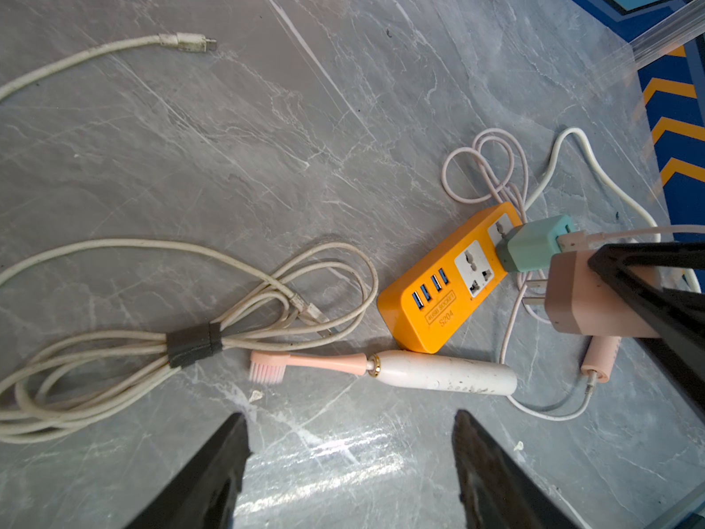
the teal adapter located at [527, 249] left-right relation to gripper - right
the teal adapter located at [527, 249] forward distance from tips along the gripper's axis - 15.0 cm
